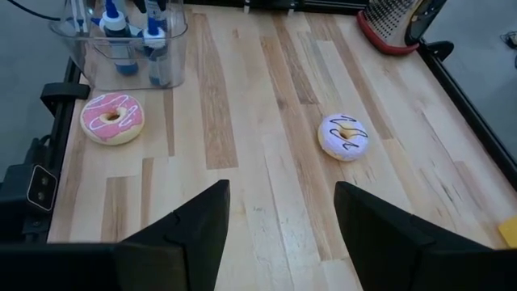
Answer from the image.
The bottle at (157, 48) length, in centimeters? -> 10.4 centimeters or so.
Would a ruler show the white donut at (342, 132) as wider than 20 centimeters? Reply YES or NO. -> NO.
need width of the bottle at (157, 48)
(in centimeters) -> Probably around 3.0 centimeters.
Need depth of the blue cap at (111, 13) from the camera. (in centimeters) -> Looks like 36.0 centimeters.
